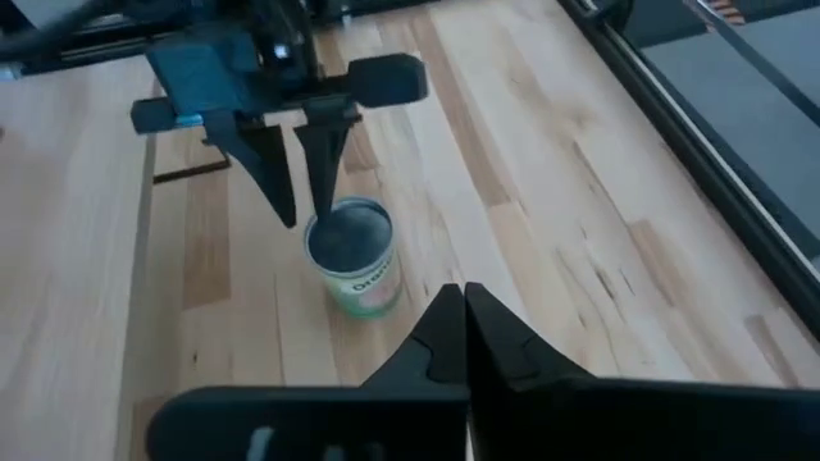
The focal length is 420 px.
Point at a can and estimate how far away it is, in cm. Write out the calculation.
Location: (349, 238)
Opposite edges: (324, 280), (392, 237)
Size in pixels = √((392 − 324)² + (280 − 237)²) = 80 px
Real size ≈ 5.9 cm
Distance = focal length × real size / size in pixels = 420 × 5.9 / 80 = 31.0 cm
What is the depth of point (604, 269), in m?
0.396
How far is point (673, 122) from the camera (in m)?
0.467
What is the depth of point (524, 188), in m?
0.449
